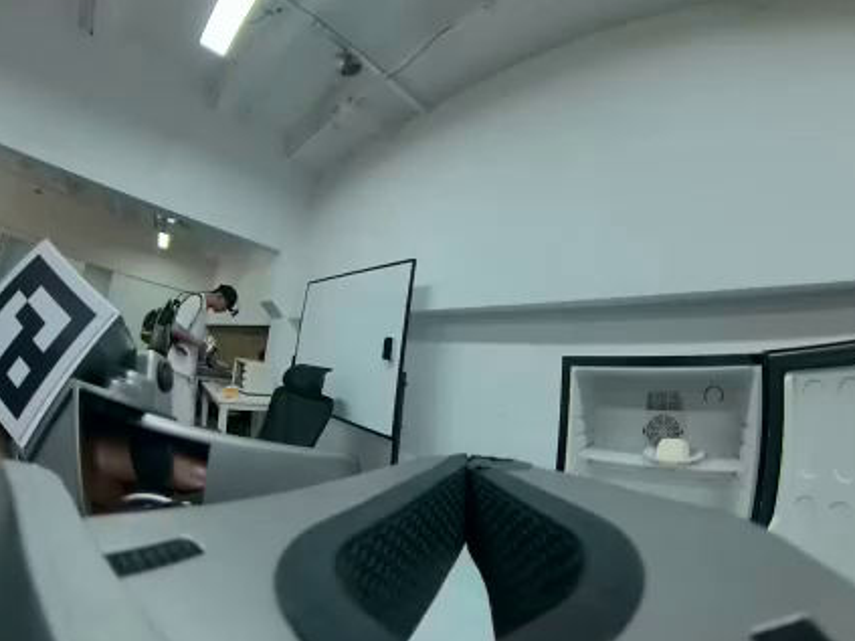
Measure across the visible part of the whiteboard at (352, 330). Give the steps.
True size: about 86.1 cm
Edge pixels: (342, 420), (359, 271)
Size in the image = sqrt((359 - 342)^2 + (420 - 271)^2) = 150 px
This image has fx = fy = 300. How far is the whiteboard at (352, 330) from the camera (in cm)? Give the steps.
Depth = focal length * true size / size in the image = 300 * 86.1 / 150 = 172.2 cm
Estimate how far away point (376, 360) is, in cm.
148.1
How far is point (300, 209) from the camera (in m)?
2.903
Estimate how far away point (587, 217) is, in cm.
115.6
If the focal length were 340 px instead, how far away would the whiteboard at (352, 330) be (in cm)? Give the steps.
Depth = focal length * true size / size in the image = 340 * 86.1 / 150 = 195.2 cm
